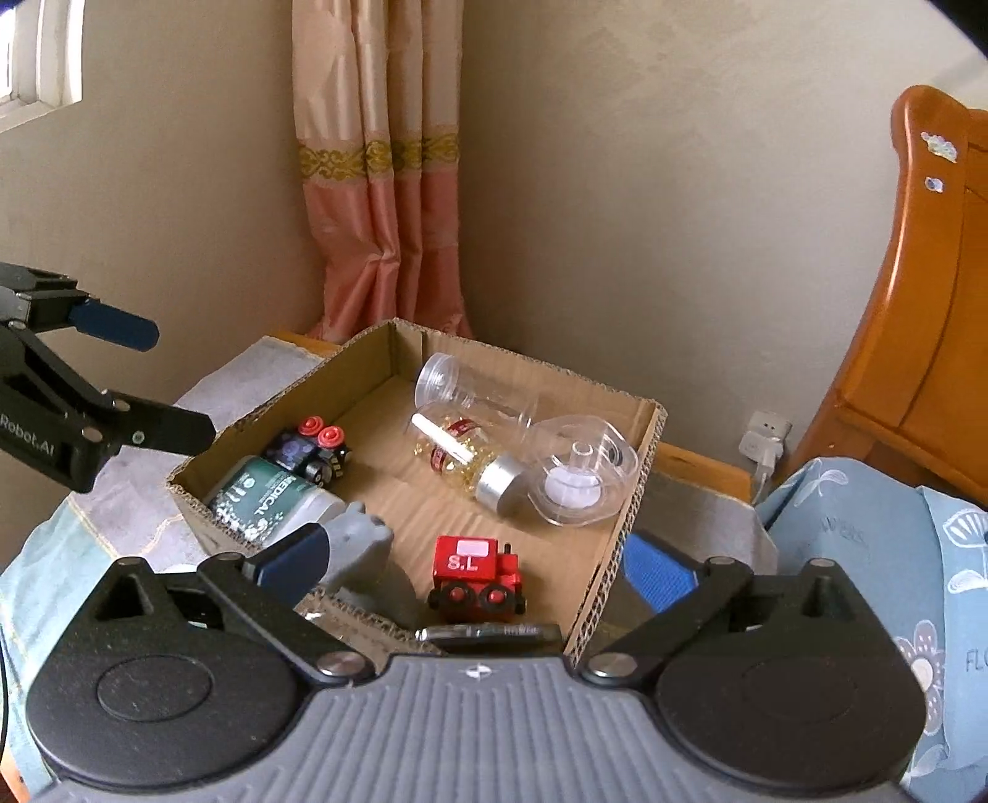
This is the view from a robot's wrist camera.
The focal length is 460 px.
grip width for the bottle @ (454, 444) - 46 mm
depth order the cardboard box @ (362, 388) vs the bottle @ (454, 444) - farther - the cardboard box
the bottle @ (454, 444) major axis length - 99 mm
